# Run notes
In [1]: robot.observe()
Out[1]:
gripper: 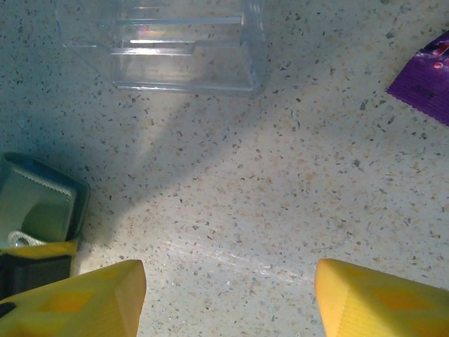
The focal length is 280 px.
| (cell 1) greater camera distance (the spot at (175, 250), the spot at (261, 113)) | The spot at (175, 250) |
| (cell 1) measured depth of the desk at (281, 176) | 0.168 meters |
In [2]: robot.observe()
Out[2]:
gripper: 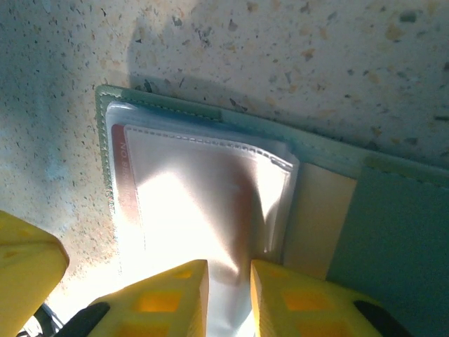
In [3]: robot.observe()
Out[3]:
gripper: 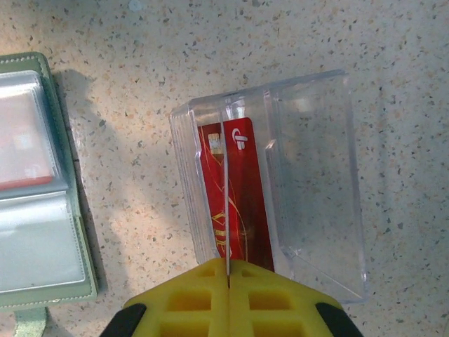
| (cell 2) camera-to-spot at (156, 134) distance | 0.089 meters |
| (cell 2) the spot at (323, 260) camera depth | 0.076 meters |
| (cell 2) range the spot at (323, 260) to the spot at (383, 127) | 0.038 meters |
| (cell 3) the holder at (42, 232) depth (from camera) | 0.173 meters |
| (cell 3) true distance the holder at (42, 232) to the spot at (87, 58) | 0.113 meters |
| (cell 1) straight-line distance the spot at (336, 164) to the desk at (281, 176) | 0.032 meters |
